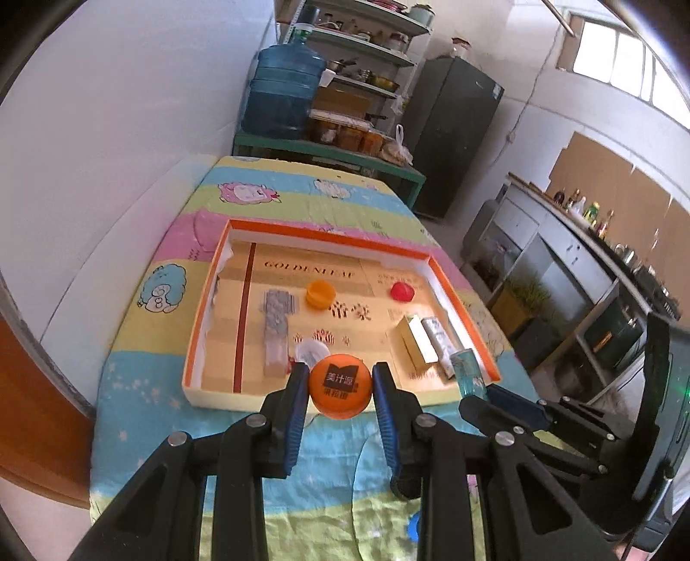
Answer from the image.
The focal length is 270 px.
Find out if the tray at (225,394) is farther than 0.08 m from the camera
Yep
Which is closest to the camera between the white cap at (311,350) and the red cap at (401,291)?
The white cap
I want to know how far the white box at (418,342) is from the red cap at (401,291).
About 0.084 m
depth from camera for the quilt at (141,388)
About 0.157 m
In the actual world, the white cap at (311,350) is how far from the small orange cap at (319,293)?
About 0.074 m
Between the tray at (225,394) and point (554,420), what's the distance?
About 0.219 m
What is the distance between the camera and the white box at (418,342)?
About 0.263 m
Work out how far the quilt at (141,388) is from point (367,88).
About 2.186 m
